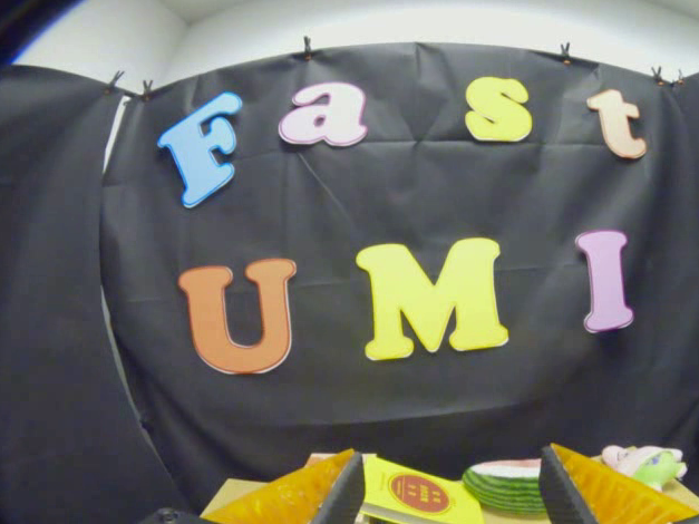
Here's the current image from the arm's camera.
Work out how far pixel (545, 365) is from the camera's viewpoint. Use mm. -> 794 mm
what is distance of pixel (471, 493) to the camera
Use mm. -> 602 mm
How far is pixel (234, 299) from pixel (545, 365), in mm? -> 832 mm
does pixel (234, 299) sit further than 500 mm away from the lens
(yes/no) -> Yes
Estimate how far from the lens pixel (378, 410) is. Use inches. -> 33.1 in
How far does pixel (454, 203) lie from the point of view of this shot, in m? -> 0.867 m
